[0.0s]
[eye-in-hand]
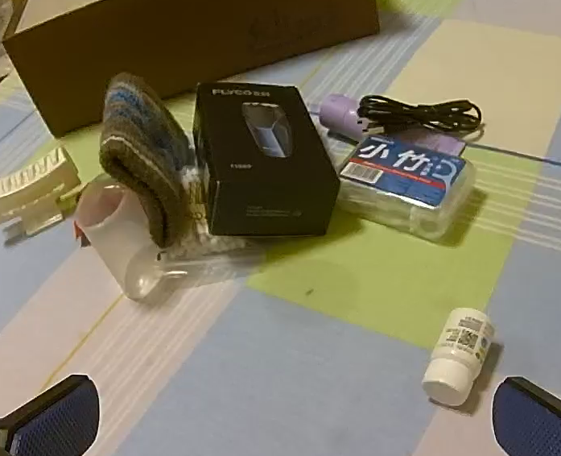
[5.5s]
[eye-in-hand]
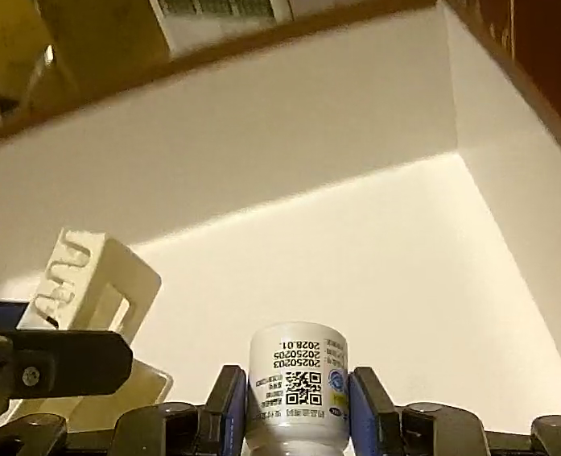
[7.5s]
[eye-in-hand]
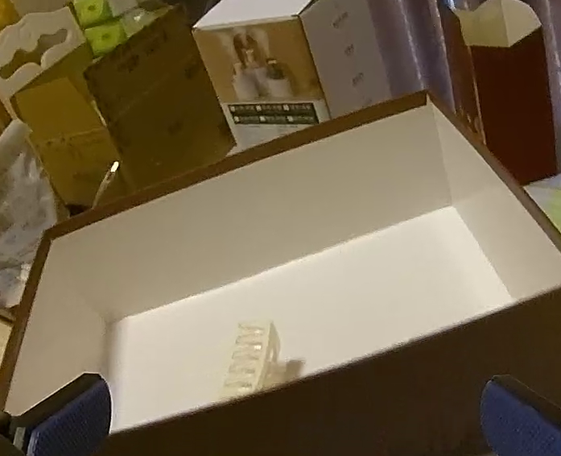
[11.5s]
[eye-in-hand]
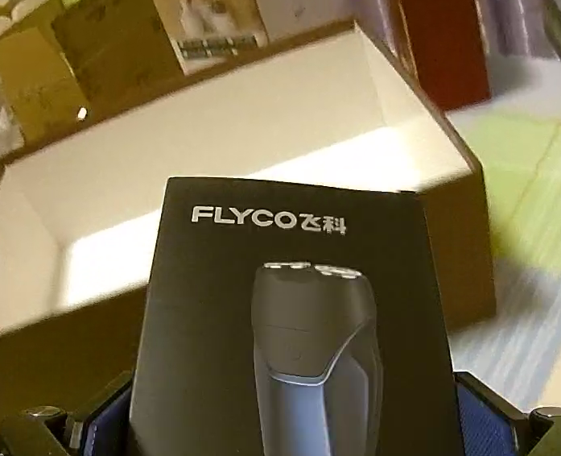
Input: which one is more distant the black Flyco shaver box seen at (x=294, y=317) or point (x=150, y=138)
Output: point (x=150, y=138)
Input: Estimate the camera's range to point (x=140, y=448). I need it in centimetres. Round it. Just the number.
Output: 11
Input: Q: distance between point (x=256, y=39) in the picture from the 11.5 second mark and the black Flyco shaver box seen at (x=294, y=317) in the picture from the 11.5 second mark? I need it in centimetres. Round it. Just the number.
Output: 51
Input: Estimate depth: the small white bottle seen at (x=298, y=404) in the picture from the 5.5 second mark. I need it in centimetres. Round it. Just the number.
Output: 12
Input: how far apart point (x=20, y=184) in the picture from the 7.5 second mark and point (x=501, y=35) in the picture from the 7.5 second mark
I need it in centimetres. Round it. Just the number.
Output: 100
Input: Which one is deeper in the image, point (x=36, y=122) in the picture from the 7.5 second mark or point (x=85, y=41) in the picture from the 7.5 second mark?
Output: point (x=85, y=41) in the picture from the 7.5 second mark
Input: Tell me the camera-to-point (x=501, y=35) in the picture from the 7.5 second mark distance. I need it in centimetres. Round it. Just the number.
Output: 50
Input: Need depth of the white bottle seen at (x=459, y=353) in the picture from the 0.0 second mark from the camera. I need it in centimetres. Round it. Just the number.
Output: 29
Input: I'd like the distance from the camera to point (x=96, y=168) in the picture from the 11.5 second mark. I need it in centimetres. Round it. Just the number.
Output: 53
